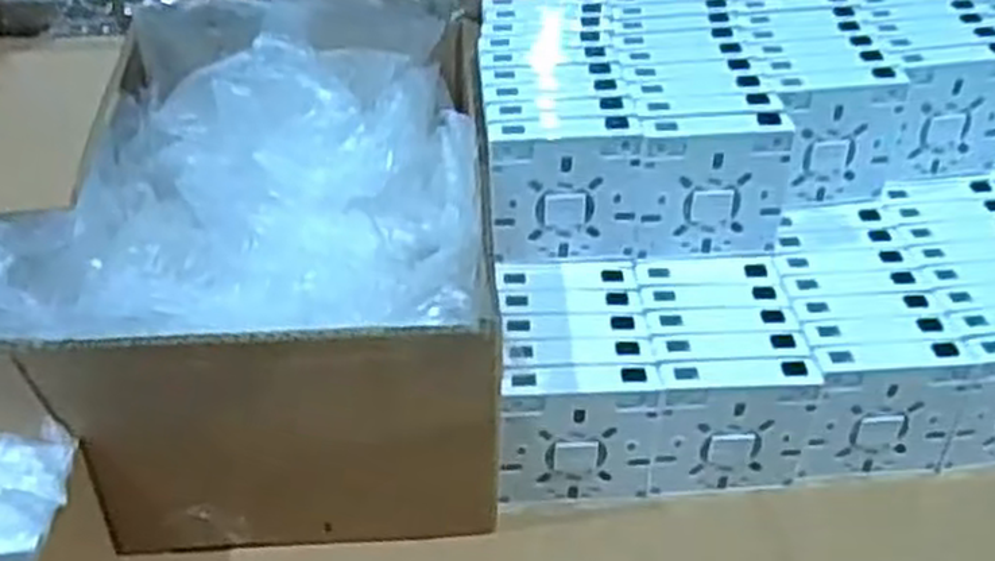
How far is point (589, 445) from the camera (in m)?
0.54
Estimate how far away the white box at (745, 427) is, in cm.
55.6
